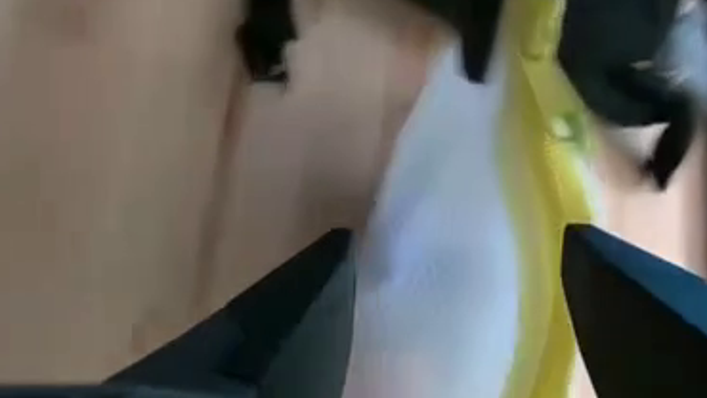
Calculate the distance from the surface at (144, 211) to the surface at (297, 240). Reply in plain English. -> Straight line: 2.9 inches.
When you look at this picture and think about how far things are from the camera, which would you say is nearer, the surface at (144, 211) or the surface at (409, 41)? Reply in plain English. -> It's the surface at (144, 211).
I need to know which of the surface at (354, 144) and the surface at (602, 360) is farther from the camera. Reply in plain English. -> The surface at (354, 144) sits farther back.
